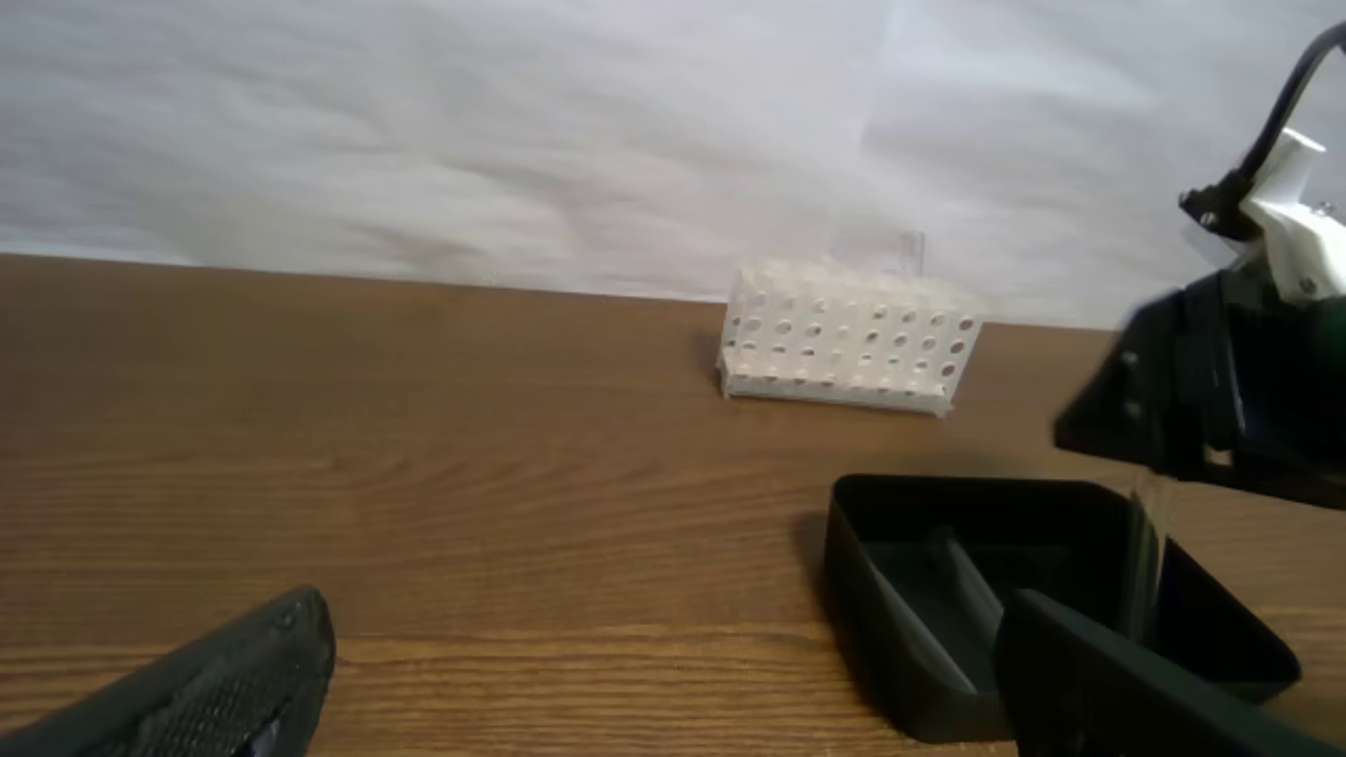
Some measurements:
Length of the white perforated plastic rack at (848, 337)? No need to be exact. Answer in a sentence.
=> That's around 0.18 metres.
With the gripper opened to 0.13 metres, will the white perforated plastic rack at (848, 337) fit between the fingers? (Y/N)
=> Y.
